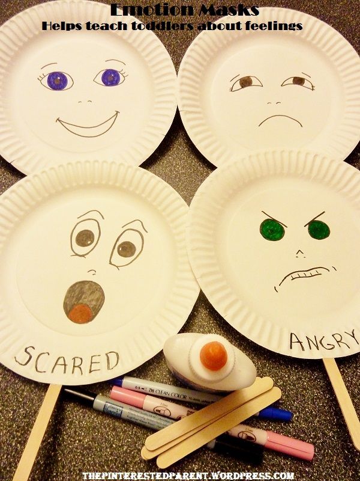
Q1. Estimate the camera's range to the white plastic object seen at (x=203, y=374).
A1. Approximately 27.3 centimetres

Q2. For this image, is the camera closer to the wooden craft stick seen at (x=207, y=414) or not, when compared with the point at (x=160, y=70)? Write 1 for yes and 0 for no.
A2. 1

Q3. Estimate how far the wooden craft stick seen at (x=207, y=414) lies from the marker seen at (x=236, y=431) in the physical scene.
A3. Approximately 2.5 centimetres

Q4. Could you estimate how far the marker seen at (x=236, y=431) is from the camera?
A4. Approximately 31.7 centimetres

Q5. At what distance from the camera does the marker cap seen at (x=239, y=448) appear?
A5. Approximately 31.3 centimetres

